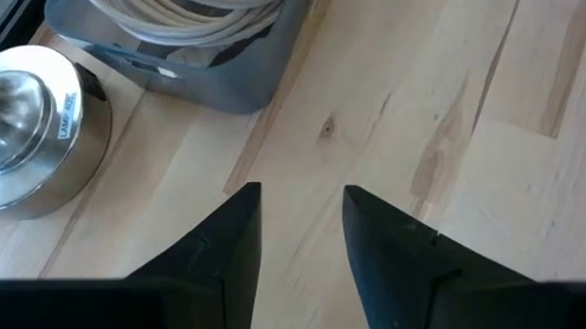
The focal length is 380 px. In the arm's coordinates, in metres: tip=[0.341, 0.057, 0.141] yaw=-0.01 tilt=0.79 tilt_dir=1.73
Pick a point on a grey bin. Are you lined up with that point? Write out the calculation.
Grey bin: at (231, 86)
Where the gripper would land if lowered straight down: (322, 258)
Offset right in the image ≈ -0.047 m
Offset up in the image ≈ 0.096 m
Image right, in the arm's axes = (cos(yaw), sin(yaw)) = (cos(-0.01), sin(-0.01)) = (1.000, -0.010)
Image up, in the arm's axes = (-sin(yaw), cos(yaw)) = (0.010, 1.000)
Move = offset right × image right + offset up × image up = -0.047 × (1.000, -0.010) + 0.096 × (0.010, 1.000) = (-0.046, 0.096) m
Target = tip + move = (0.341, 0.057) + (-0.046, 0.096) = (0.295, 0.153) m
Distance to move = √((-0.046)² + 0.096²) = 0.106 m
Lined up (within 0.02 m)? 0.106 ≥ 0.02, so no
